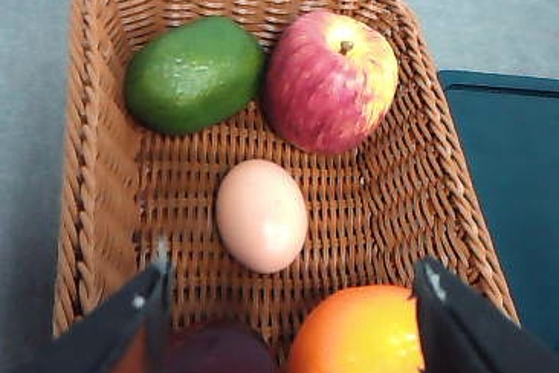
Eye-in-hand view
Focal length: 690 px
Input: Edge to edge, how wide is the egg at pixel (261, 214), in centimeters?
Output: I'd put it at 4.4 cm.
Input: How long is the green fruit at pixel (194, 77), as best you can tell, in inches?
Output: It comes to about 3.0 in.
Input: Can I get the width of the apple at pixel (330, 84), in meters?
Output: Best guess: 0.068 m.
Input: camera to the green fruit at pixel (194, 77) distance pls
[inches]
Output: The green fruit at pixel (194, 77) sits about 13.6 in away.
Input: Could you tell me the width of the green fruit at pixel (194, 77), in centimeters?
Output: Approximately 5.3 cm.
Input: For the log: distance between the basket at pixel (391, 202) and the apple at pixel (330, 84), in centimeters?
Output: The distance is about 7.8 cm.
